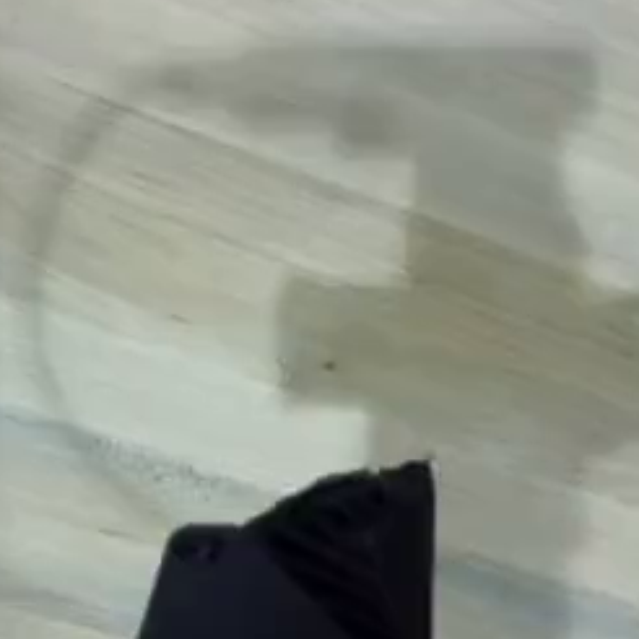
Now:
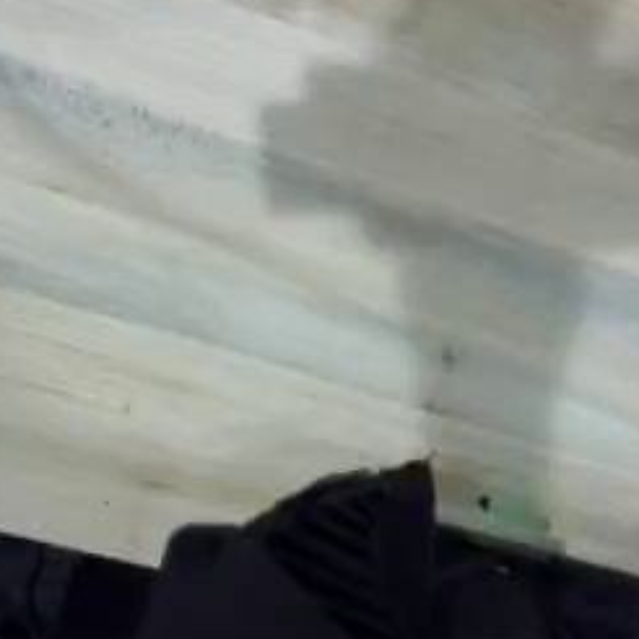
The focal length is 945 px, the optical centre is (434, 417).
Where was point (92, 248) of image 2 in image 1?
[134, 582]
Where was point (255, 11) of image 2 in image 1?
[285, 390]
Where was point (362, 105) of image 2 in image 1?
[370, 459]
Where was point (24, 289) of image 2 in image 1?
[70, 620]
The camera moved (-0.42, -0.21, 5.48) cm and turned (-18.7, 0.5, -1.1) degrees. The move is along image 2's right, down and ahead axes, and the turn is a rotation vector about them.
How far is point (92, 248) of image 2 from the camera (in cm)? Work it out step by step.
In image 1: (134, 582)
Lens distortion: small
With the camera's turn undone = (134, 582) rotated by (18.7, -0.5, 1.1) degrees = (125, 265)
Shift in x = 125 - 92 = 33 px
Pixels from centre = 125 - 434 = -309 px
Depth = (focal length · move right - pixels from centre · move ahead) / shift = (945 · (-0.42) - (-309) · 5.48) / 33 = (-396.9 - (-1693.32)) / 33 = 1296.42 / 33 = 39.3 cm
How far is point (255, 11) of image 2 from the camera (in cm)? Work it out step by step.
In image 1: (285, 390)
Lens distortion: small
With the camera's turn undone = (285, 390) rotated by (18.7, -0.5, 1.1) degrees = (270, 63)
Shift in y = 63 - 11 = 52 px
Pixels from centre = 63 - 417 = -354 px
Depth = (focal length · move down - pixels from centre · move ahead) / shift = (945 · (-0.21) - (-354) · 5.48) / 52 = (-198.45 - (-1939.92)) / 52 = 1741.47 / 52 = 33.5 cm
